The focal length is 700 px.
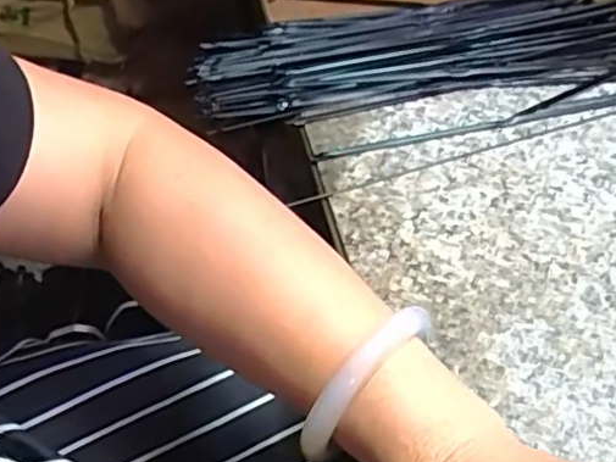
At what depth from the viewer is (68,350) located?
0.442 meters

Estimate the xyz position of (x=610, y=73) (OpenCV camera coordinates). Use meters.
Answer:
(0.198, -0.103, 0.457)

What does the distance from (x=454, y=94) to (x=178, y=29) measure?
80.8 centimetres

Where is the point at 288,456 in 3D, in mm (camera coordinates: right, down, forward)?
(-12, 137, 426)

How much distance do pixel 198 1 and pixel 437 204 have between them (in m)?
0.845

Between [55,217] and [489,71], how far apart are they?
0.304 m

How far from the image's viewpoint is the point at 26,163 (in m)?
0.262

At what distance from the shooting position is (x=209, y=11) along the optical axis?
111.4 centimetres

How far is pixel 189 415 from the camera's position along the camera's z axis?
424 mm

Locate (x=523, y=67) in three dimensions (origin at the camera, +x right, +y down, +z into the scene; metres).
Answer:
(0.144, -0.108, 0.464)

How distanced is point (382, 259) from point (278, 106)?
14.8cm

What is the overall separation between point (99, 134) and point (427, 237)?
0.574ft

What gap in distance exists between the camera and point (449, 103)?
45.1 centimetres

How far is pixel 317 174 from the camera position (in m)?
0.417

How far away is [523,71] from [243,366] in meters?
0.289

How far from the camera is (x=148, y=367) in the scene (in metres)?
0.437

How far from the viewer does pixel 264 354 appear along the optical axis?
26.1 cm

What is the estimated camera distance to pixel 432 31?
49.4cm
